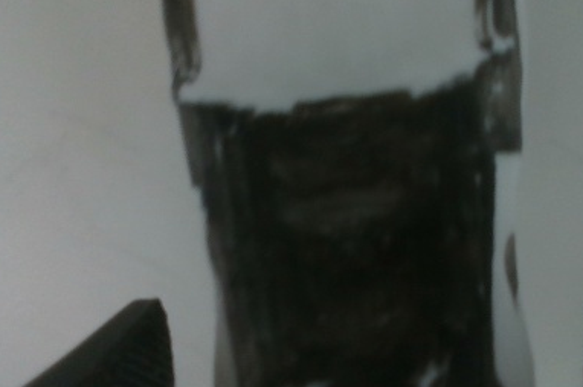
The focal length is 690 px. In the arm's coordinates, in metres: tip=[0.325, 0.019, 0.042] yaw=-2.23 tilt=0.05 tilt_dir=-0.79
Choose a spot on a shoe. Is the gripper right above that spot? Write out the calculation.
Shoe: pixel (348, 227)
Going straight down, the gripper lands at: (387, 292)
Gap right in the picture ≈ -0.005 m
Gap up in the picture ≈ 0.033 m
Picture right, in the arm's axes = (cos(yaw), sin(yaw)) = (cos(-2.23), sin(-2.23)) = (-0.612, -0.790)
Picture up, in the arm's axes = (-sin(yaw), cos(yaw)) = (0.790, -0.612)
Move = gap right × picture right + gap up × picture up = -0.005 × (-0.612, -0.790) + 0.033 × (0.790, -0.612) = (0.029, -0.016) m
Goal = tip + move = (0.325, 0.019) + (0.029, -0.016) = (0.354, 0.003) m
Length of the move = √(0.029² + (-0.016)²) = 0.033 m
Lined up (within 0.02 m)? 0.033 ≥ 0.02, so no
